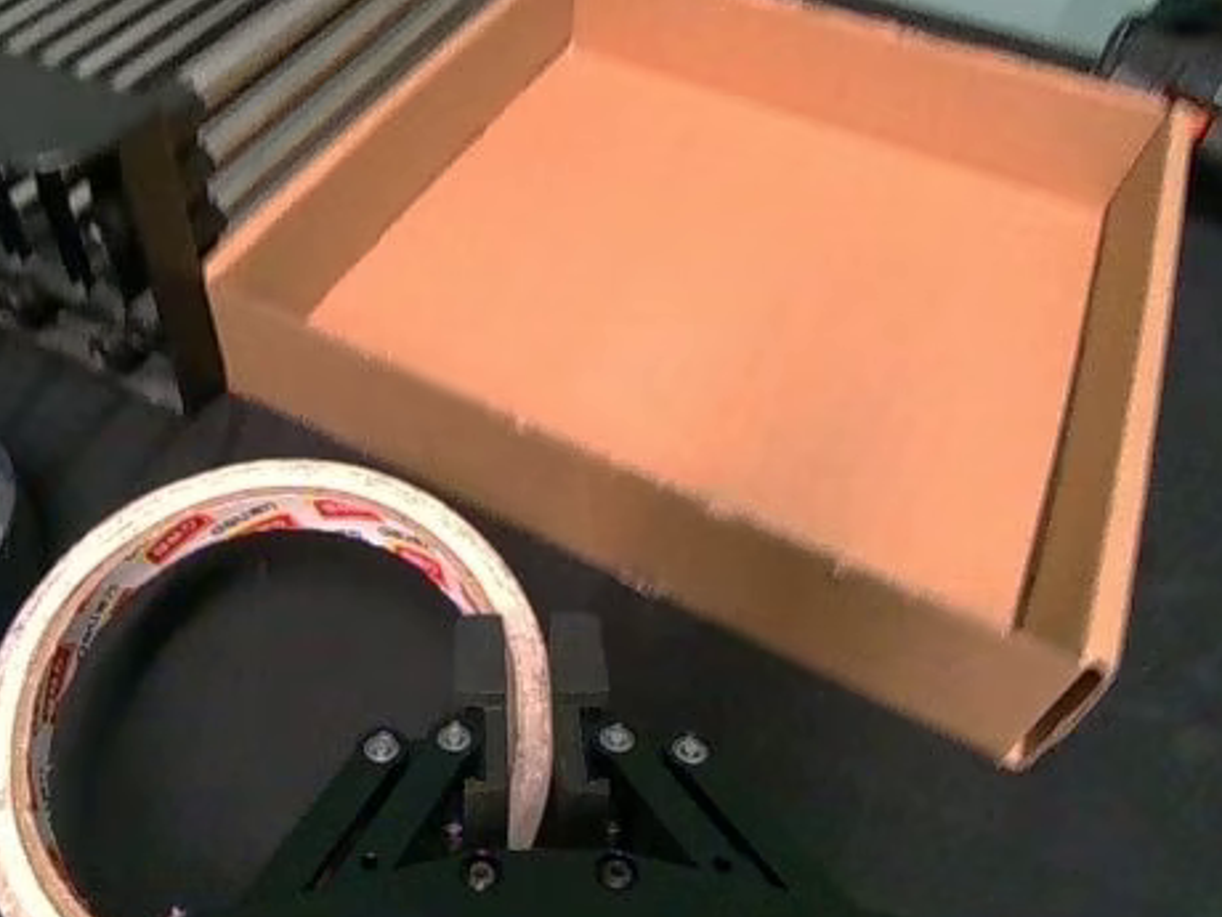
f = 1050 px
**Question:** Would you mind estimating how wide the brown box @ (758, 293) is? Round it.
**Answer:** ~8 in.

